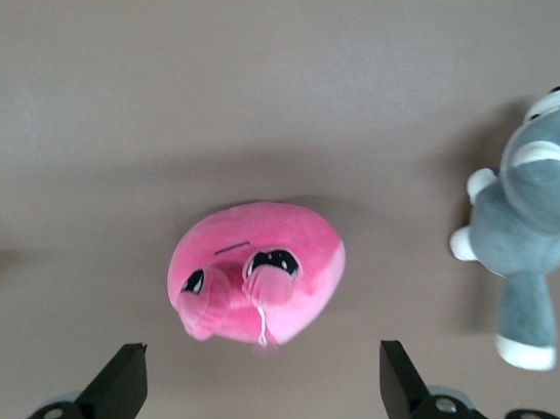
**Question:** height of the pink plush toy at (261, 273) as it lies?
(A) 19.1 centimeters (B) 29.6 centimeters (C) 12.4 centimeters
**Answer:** (A)

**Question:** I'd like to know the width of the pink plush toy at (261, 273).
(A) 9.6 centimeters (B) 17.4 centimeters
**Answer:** (B)

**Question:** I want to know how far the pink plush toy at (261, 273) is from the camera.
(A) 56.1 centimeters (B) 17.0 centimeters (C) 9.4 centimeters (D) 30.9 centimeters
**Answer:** (D)

